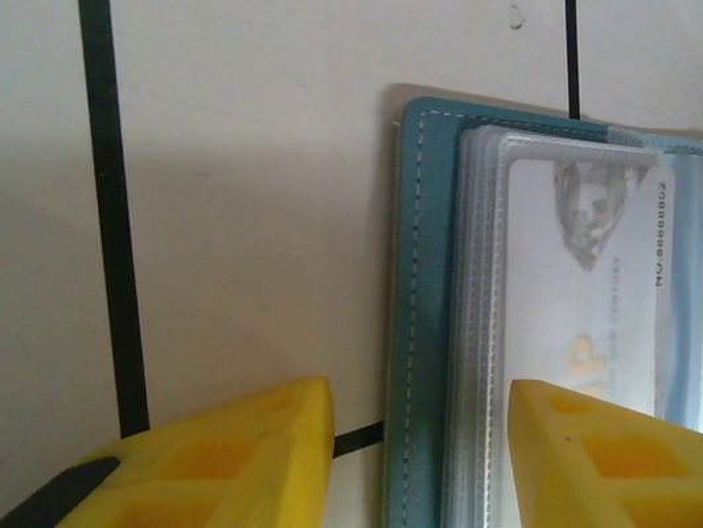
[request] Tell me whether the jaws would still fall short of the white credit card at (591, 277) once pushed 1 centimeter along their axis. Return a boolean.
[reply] True
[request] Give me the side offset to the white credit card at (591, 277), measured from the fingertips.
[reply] It's 1.5 inches right.
